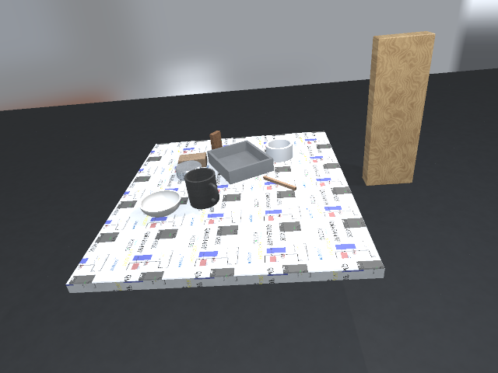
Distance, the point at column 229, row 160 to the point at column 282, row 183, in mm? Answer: 253mm
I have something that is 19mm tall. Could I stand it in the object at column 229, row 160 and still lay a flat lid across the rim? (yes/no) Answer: yes
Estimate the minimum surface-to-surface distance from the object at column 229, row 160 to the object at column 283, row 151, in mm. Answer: 23mm
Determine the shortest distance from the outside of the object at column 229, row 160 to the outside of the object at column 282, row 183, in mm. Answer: 26mm
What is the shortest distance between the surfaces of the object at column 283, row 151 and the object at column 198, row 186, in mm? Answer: 261mm
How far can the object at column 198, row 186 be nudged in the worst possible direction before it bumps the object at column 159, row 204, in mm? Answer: 19mm
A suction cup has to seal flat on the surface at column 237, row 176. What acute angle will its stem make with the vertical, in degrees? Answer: 90 deg
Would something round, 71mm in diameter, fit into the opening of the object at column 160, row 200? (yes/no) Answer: yes
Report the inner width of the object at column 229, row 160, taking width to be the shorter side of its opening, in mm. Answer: 137mm
